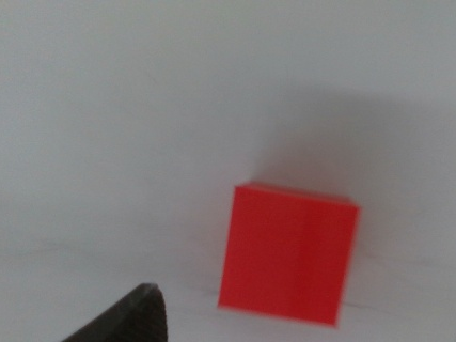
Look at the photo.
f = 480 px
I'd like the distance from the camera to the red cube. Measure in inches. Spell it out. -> seven inches
